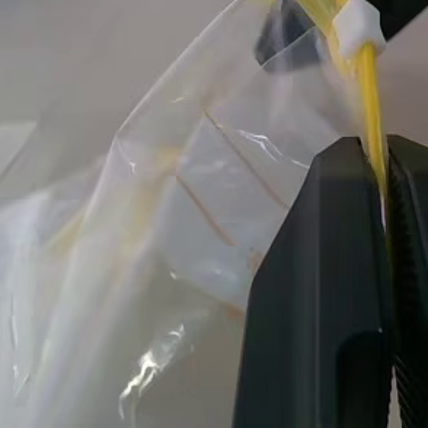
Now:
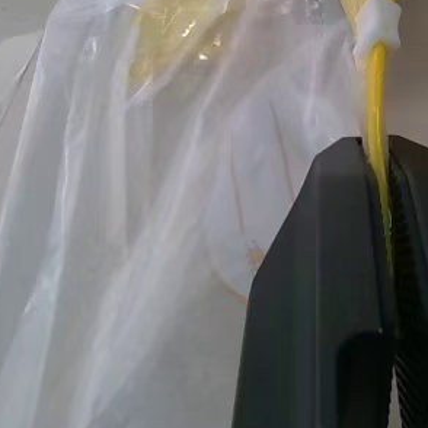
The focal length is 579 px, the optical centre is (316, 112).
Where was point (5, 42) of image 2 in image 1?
[2, 123]
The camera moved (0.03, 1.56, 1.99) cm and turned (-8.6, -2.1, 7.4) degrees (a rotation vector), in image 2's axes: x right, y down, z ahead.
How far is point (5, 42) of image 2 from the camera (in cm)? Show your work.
Same point in image 1: (2, 123)
Lens distortion: too large to triangulate
Depth ≈ 27.9 cm
